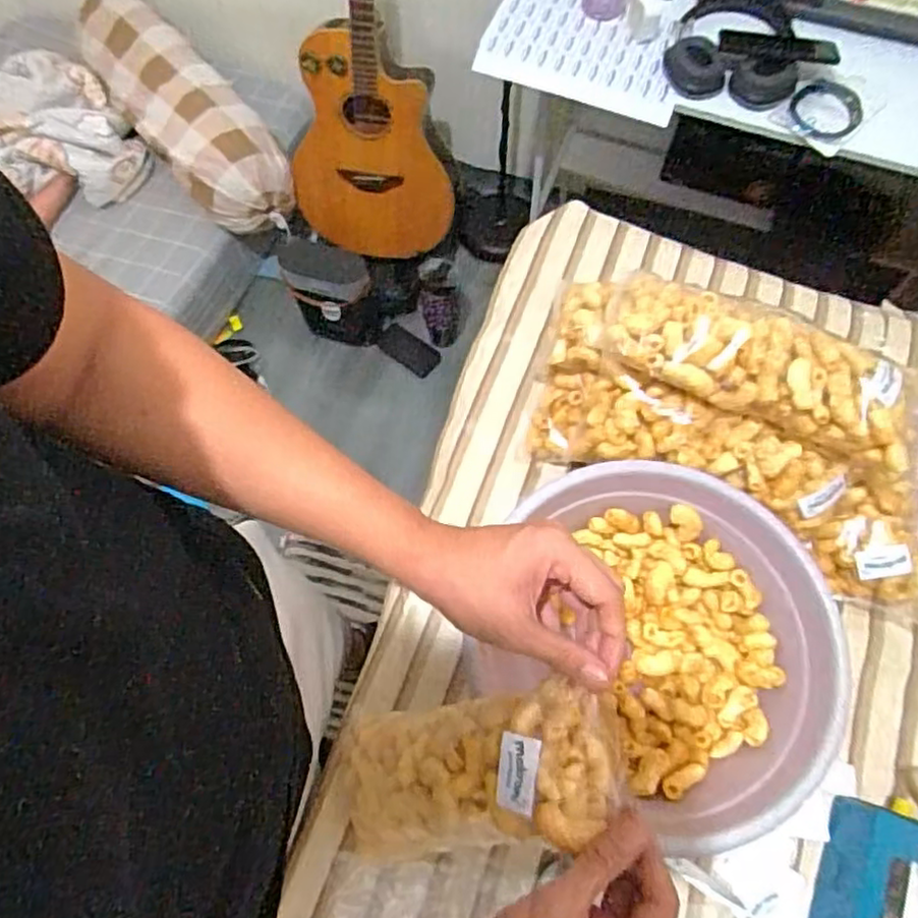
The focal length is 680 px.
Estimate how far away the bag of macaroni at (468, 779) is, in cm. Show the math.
Edges: (346, 774), (622, 765)
Real size ≈ 20.1 cm
Size in pixels = √((622 − 346)² + (774 − 765)²) = 276 px
Distance = focal length × real size ÷ size in pixels = 680 × 20.1 ÷ 276 = 49.5 cm
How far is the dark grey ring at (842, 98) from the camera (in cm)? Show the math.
Edges: (787, 111), (863, 111)
Real size ≈ 10.3 cm
Size in pixels = 863 − 787 = 76 px
Distance = focal length × real size ÷ size in pixels = 680 × 10.3 ÷ 76 = 92.2 cm
